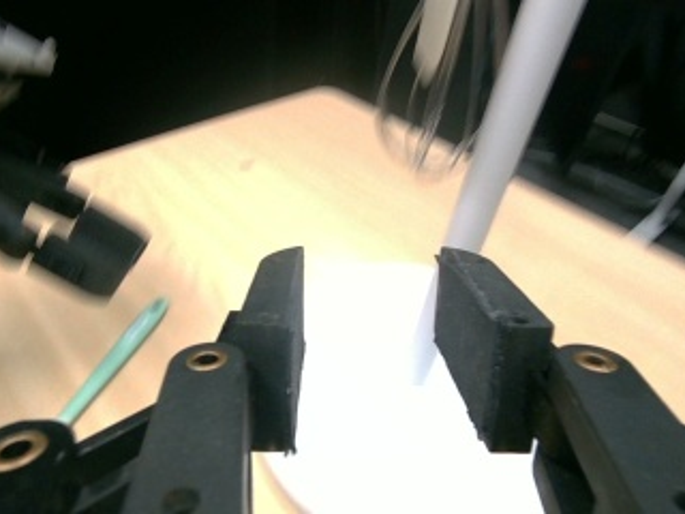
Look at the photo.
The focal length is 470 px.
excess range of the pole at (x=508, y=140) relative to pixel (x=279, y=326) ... 11 cm
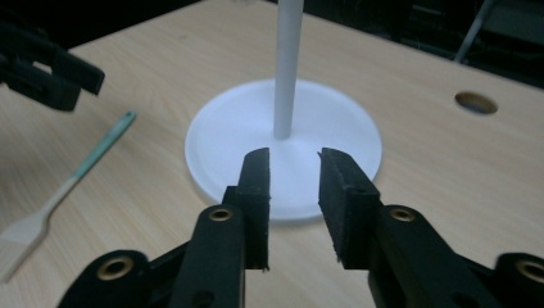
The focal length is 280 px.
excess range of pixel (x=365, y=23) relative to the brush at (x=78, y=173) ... 167 cm
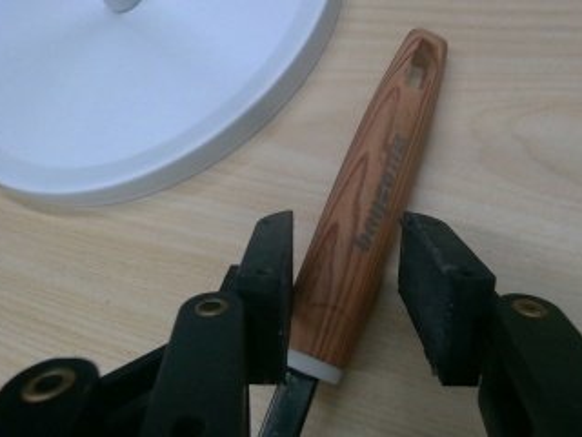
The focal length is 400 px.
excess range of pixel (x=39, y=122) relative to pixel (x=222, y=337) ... 12 cm
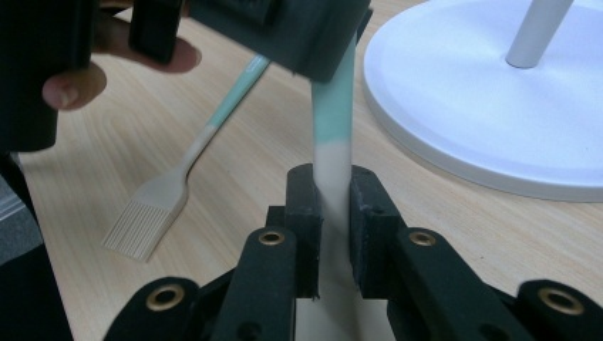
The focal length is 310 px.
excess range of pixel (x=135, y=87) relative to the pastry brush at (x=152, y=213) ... 9 cm
